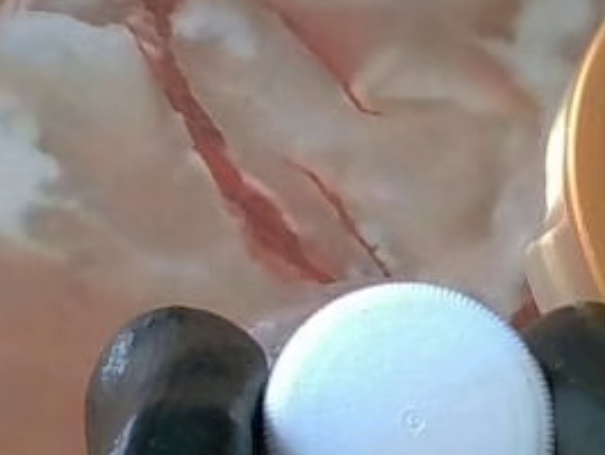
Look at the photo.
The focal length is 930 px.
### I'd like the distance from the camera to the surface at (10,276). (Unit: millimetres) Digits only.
232

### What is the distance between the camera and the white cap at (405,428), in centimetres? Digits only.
8.3

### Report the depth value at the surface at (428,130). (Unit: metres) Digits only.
0.251

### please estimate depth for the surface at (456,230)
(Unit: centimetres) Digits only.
24.1

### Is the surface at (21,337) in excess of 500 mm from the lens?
no

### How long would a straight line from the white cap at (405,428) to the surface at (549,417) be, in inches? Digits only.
0.6

